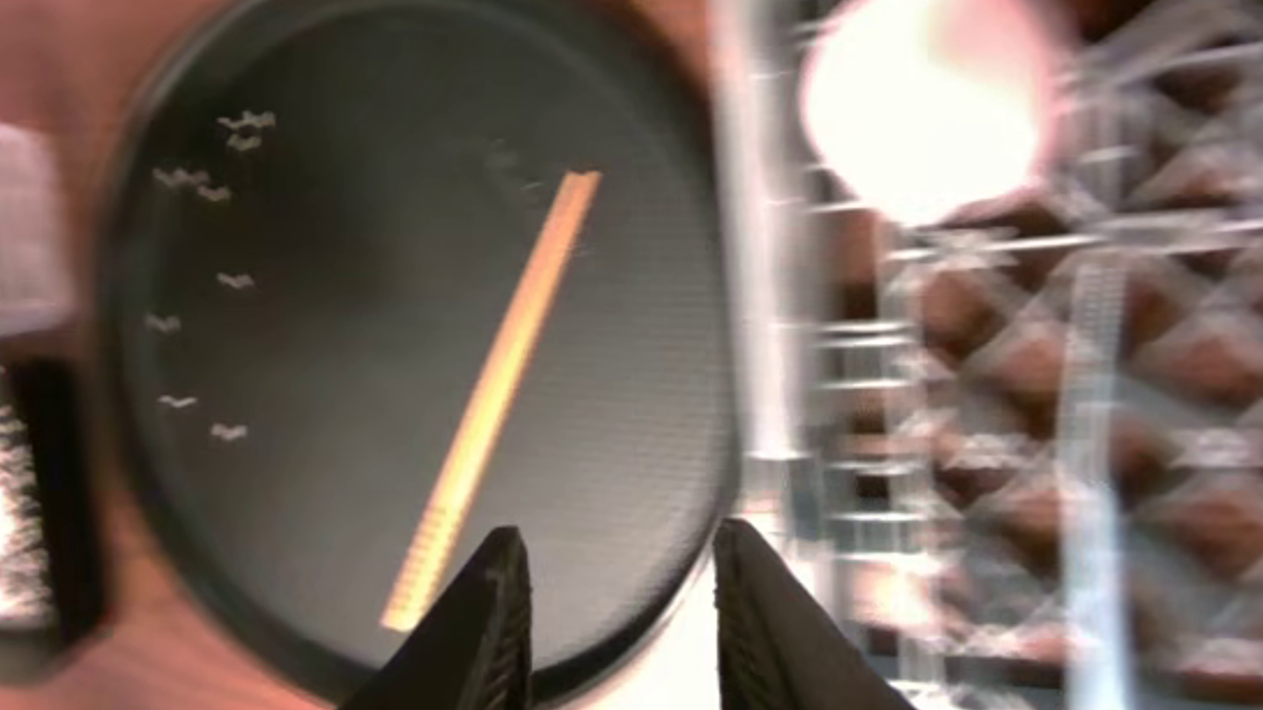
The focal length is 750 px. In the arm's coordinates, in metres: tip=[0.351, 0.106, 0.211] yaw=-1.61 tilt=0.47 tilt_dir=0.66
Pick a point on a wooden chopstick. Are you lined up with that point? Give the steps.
Wooden chopstick: at (489, 403)
Going straight down, the gripper lands at: (761, 406)
Gap right in the picture ≈ -0.138 m
Gap up in the picture ≈ -0.027 m
Picture right, in the arm's axes = (cos(yaw), sin(yaw)) = (cos(-1.61), sin(-1.61)) = (-0.039, -0.999)
Picture up, in the arm's axes = (-sin(yaw), cos(yaw)) = (0.999, -0.039)
Move = gap right · picture right + gap up · picture up = -0.138 · (-0.039, -0.999) + (-0.027) · (0.999, -0.039) = (-0.022, 0.139) m
Goal = tip + move = (0.351, 0.106) + (-0.022, 0.139) = (0.329, 0.245) m
Length of the move = √((-0.022)² + 0.139²) = 0.141 m
Lined up (within 0.02 m)? 0.141 ≥ 0.02, so no
